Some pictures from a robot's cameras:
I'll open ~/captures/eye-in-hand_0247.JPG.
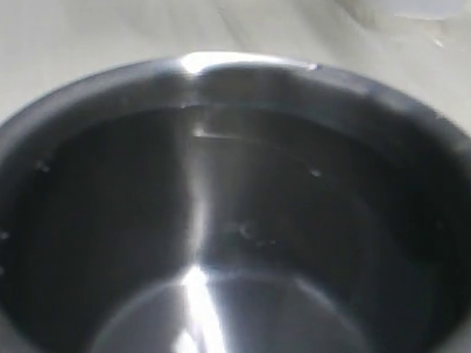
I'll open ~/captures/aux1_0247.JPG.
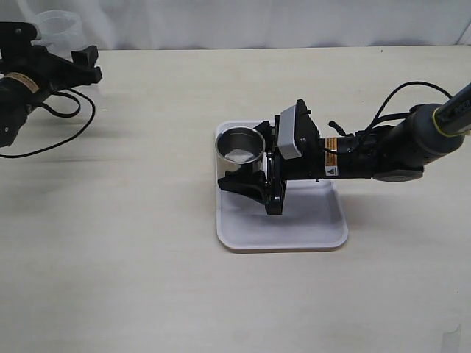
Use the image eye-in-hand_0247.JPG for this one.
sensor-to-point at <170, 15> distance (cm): 39.8
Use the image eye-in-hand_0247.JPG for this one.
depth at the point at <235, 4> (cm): 42.2
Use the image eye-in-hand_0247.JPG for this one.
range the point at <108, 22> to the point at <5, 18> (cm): 6.9
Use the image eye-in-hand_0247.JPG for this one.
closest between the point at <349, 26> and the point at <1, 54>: point at <1, 54>
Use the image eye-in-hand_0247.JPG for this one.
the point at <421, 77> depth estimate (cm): 35.1
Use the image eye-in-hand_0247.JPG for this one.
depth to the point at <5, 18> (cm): 37.7
